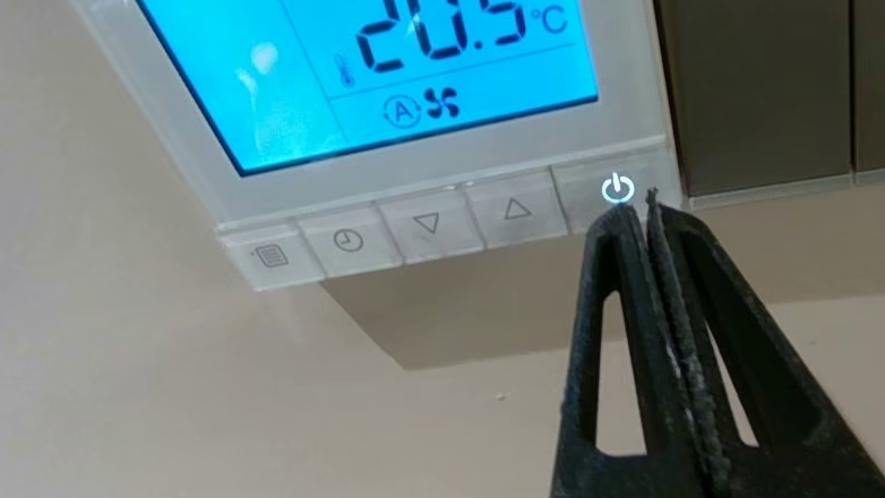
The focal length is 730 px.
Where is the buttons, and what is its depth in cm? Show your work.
Location: (435, 225)
Edges: (391, 233), (473, 217)
Size in pixels = sqrt((473 - 391)**2 + (233 - 217)**2) = 84 px
Real size ~ 1.6 cm
Distance from the camera = focal length * real size / size in pixels = 730 * 1.6 / 84 = 13.9 cm
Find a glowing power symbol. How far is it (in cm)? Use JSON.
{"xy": [615, 190], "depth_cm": 12.8}
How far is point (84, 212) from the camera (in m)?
0.18
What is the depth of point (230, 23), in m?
0.11
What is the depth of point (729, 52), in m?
0.12
